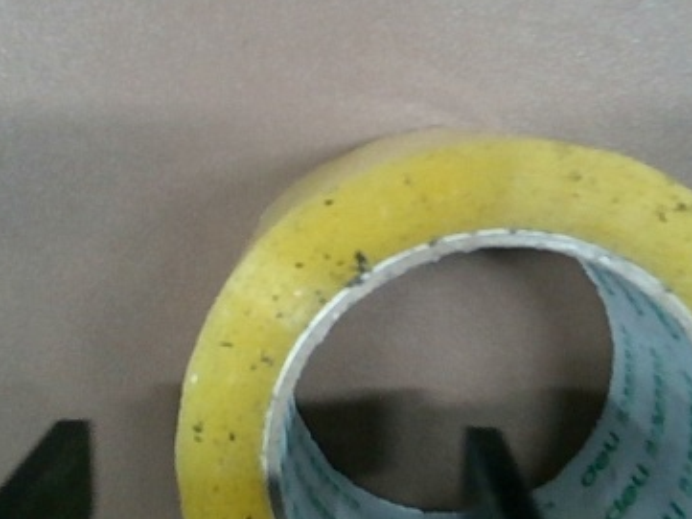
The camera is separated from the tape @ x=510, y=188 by 4.6 inches.
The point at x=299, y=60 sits 6.3 inches from the camera.
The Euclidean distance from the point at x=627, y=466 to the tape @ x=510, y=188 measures 3.1 inches.
